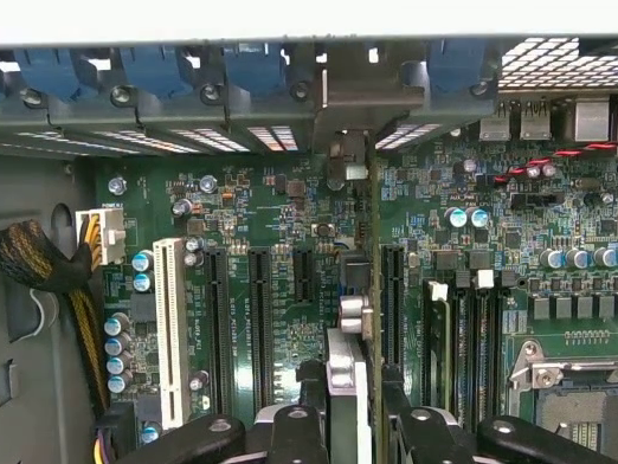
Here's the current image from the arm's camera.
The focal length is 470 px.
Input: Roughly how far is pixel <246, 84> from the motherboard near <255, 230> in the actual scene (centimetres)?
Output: 12.5cm
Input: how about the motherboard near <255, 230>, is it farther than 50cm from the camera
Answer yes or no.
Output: No
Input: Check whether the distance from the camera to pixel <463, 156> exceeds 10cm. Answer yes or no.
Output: Yes
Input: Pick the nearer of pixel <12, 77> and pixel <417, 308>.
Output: Pixel <12, 77>
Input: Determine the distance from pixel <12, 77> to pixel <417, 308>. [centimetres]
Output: 18.1cm
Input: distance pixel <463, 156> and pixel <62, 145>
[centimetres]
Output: 16.5cm
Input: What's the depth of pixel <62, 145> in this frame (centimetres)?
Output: 15.3cm
